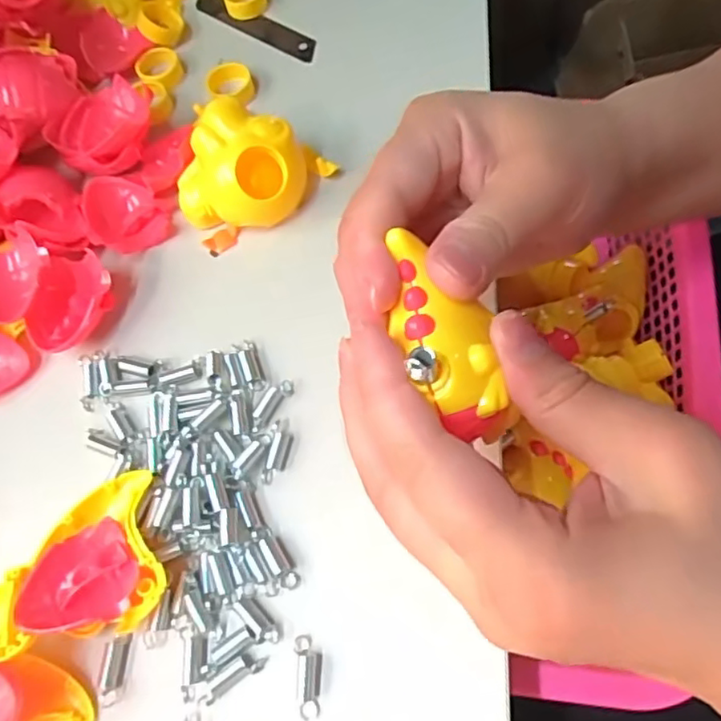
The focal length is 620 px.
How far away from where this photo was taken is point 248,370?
0.28 meters

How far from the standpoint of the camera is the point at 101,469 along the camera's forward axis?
274 millimetres

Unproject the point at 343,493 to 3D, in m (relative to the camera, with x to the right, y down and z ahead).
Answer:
(-0.007, 0.056, 0.261)

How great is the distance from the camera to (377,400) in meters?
0.16

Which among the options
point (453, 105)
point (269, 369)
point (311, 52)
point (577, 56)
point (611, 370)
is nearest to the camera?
point (453, 105)

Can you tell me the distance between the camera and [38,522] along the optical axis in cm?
27.3

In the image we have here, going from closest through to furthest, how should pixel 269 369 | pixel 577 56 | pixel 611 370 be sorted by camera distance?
pixel 269 369, pixel 611 370, pixel 577 56

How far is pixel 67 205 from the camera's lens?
0.32 metres

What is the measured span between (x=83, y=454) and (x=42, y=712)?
101 millimetres

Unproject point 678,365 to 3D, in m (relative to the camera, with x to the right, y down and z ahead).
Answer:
(0.180, 0.003, 0.350)

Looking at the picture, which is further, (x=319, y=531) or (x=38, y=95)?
(x=38, y=95)

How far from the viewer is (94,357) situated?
0.29m

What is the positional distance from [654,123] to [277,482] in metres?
0.21

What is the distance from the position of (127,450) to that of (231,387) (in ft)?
0.17

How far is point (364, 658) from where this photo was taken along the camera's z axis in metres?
0.24

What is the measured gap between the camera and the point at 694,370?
34.2cm

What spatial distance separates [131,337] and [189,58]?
0.19m

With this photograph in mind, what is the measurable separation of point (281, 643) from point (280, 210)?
19.7cm

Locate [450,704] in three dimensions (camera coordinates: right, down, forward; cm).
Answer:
(3.3, 12.7, 22.8)

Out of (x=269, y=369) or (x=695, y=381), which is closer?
(x=269, y=369)

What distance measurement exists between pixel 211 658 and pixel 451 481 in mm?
142

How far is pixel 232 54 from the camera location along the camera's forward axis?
1.228 ft

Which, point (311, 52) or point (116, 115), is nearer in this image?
point (116, 115)
